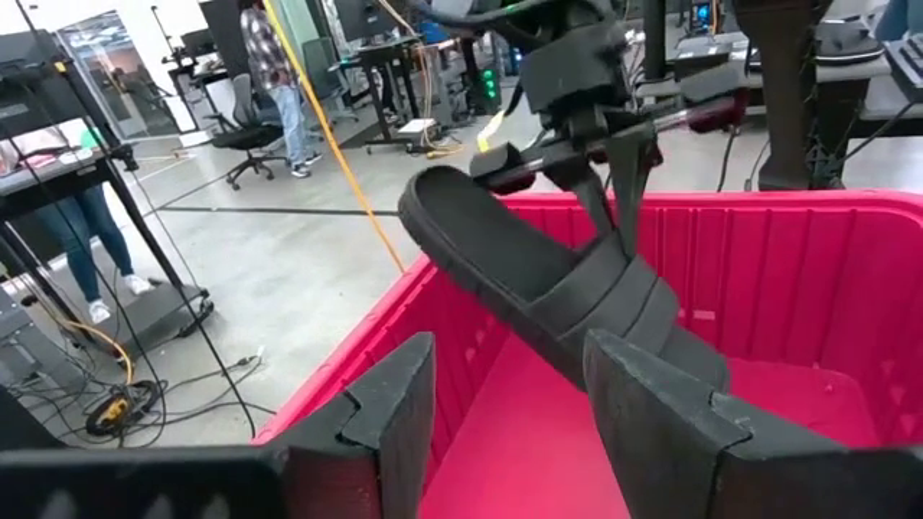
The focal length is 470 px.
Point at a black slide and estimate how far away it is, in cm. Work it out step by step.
Pixel: (555, 290)
Opposite edges: (522, 336), (614, 232)
Size in the image = √((614 − 522)² + (336 − 232)²) = 139 px
Actual size ≈ 9.0 cm
Depth = focal length × actual size / size in the image = 470 × 9.0 / 139 = 30.4 cm
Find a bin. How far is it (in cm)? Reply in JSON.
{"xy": [789, 267], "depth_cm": 45.9}
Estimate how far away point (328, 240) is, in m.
3.20
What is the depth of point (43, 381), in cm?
212.8
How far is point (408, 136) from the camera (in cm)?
453.2
